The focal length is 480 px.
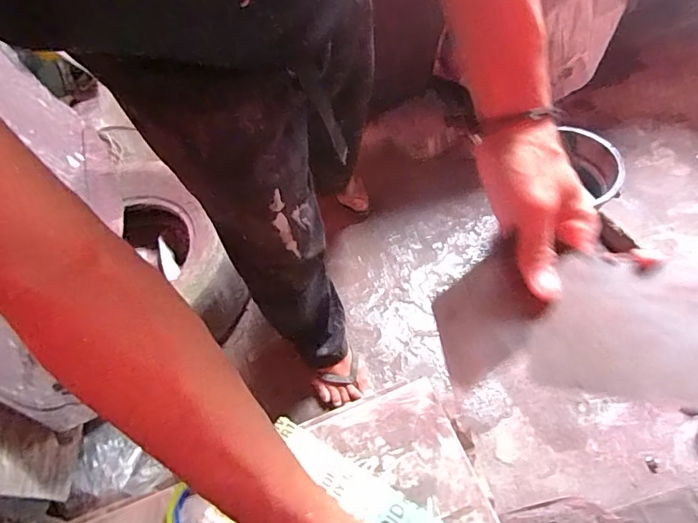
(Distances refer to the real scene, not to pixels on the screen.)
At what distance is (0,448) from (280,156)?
62.4 centimetres

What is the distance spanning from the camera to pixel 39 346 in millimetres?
284

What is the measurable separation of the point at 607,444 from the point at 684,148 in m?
0.896

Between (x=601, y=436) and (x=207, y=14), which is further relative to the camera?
(x=601, y=436)

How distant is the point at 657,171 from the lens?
126.7cm

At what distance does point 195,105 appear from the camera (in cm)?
47.1

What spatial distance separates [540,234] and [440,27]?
105.0 centimetres

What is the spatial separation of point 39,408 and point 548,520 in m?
0.808

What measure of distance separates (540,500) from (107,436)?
0.845 metres

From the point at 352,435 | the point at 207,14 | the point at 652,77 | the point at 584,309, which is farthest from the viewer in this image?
the point at 652,77

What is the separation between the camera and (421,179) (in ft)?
4.717

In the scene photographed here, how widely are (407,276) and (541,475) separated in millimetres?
542

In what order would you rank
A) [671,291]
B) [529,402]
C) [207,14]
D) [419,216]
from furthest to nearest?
1. [419,216]
2. [529,402]
3. [207,14]
4. [671,291]

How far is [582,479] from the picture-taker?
34.25 inches

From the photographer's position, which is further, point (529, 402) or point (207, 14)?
point (529, 402)

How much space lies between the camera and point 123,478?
92.1 centimetres

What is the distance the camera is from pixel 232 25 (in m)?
0.418

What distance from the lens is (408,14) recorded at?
1211mm

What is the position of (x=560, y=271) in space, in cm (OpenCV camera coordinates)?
(15.2, 0.7, 33.4)

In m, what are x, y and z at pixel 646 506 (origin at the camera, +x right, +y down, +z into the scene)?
(0.530, 0.436, 0.813)

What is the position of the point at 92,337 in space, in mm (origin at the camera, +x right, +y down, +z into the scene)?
(-142, 42, 282)

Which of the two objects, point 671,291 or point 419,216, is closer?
point 671,291

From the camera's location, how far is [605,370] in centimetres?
28.5
